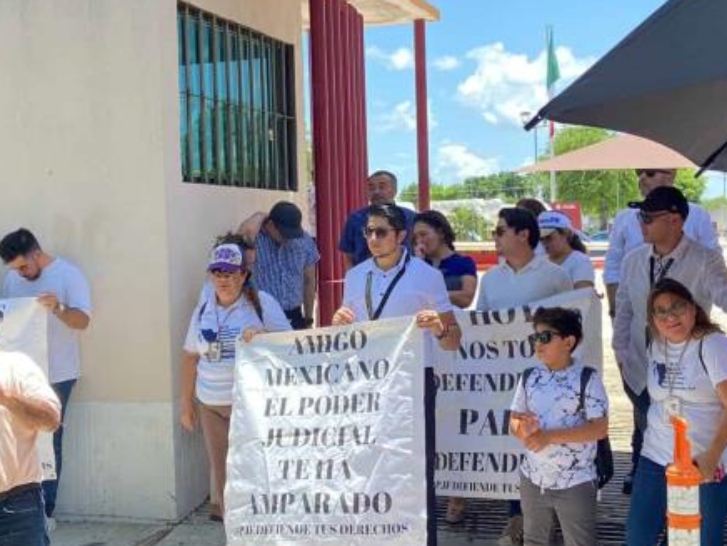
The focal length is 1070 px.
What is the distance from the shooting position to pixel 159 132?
6318 mm

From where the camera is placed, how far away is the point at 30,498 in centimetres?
399

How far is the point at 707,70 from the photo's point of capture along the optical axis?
2107mm

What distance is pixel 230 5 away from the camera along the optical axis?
23.9ft

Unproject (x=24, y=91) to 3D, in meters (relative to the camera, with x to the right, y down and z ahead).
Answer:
(-2.08, -1.11, 6.60)

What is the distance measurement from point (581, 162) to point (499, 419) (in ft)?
14.7

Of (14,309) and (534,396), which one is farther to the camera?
(14,309)

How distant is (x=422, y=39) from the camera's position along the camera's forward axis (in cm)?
1086

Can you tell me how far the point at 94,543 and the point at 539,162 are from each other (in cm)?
654

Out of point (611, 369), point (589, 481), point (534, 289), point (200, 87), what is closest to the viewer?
point (589, 481)

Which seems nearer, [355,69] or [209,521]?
[209,521]

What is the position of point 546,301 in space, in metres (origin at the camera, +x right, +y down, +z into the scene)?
(0.93, 0.14, 5.43)

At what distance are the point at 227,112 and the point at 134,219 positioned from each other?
131 cm

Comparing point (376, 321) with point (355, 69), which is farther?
point (355, 69)

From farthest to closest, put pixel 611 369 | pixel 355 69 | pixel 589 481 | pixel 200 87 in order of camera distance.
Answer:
pixel 611 369
pixel 355 69
pixel 200 87
pixel 589 481

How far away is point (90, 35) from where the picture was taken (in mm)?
6451

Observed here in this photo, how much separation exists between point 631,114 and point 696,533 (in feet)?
3.95

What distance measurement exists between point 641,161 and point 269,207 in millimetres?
2862

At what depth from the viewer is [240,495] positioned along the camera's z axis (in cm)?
521

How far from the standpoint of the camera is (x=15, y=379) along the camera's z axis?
3898 millimetres

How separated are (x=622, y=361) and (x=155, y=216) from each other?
2.82m

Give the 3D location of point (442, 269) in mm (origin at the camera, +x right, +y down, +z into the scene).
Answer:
(464, -19, 6256)

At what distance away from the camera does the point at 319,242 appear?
8941 millimetres
